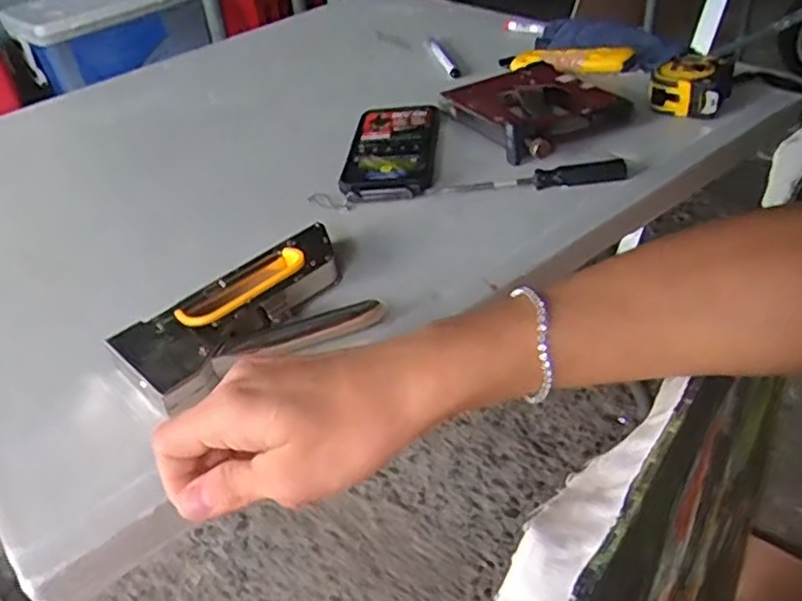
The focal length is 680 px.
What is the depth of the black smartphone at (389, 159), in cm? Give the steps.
Edge pixels: (340, 173), (434, 173)
True span parallel to the image plane ≈ 8.7 cm
Span in pixels = 434 − 340 = 94 px
Depth = focal length × true span ÷ span in pixels = 680 × 8.7 ÷ 94 = 62.9 cm
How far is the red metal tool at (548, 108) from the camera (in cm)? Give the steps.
Edge pixels: (441, 93), (631, 110)
True span parallel to the image plane ≈ 18.1 cm
Span in pixels = √((631 − 441)² + (110 − 93)²) = 191 px
Depth = focal length × true span ÷ span in pixels = 680 × 18.1 ÷ 191 = 64.4 cm
